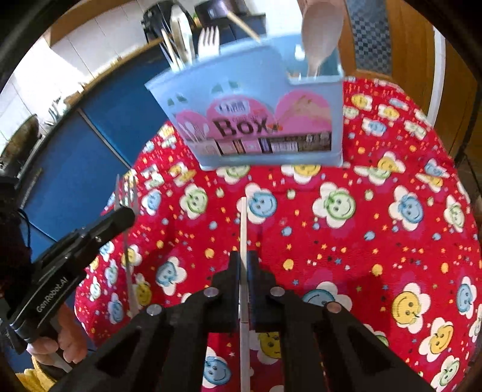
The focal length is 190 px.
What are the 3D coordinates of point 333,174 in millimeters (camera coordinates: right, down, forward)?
(86, -33, 157)

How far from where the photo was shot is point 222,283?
0.087 metres

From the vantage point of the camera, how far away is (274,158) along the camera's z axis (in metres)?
0.190

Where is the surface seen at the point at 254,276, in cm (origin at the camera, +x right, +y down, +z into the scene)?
(0.7, 3.6, 9.6)

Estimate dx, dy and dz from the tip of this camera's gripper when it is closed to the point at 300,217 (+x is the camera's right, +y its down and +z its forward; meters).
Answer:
(0.051, -0.029, 0.030)

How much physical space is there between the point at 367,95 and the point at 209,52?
0.266 m

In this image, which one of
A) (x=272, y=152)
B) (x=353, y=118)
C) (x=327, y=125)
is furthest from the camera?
(x=353, y=118)

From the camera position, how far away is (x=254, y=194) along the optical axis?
186 millimetres

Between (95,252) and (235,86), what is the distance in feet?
0.556

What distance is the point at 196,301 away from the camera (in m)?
0.073

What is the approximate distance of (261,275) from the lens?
3.79 inches

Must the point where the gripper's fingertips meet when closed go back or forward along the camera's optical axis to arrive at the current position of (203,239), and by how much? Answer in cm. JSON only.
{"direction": "forward", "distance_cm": 5.1}

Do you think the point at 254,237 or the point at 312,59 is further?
the point at 254,237

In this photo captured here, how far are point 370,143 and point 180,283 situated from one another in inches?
10.73

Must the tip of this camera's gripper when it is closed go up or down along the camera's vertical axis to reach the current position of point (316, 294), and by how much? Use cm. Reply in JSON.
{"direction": "down", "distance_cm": 2.7}

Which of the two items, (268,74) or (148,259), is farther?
(148,259)

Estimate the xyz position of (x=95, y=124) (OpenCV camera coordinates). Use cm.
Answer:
(-46.1, -26.7, 40.1)

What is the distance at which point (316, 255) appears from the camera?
13.7 centimetres

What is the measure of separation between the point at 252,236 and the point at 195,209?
75 mm

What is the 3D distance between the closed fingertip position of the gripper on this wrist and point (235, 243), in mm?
38

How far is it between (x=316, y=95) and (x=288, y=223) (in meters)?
0.113

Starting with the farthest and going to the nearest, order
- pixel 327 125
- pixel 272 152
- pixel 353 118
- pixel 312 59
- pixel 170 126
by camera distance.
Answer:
1. pixel 170 126
2. pixel 353 118
3. pixel 272 152
4. pixel 327 125
5. pixel 312 59

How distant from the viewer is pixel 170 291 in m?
0.161

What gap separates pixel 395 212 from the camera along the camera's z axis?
0.123 m

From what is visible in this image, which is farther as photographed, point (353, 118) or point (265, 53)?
point (353, 118)

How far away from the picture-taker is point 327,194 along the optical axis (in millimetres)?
154
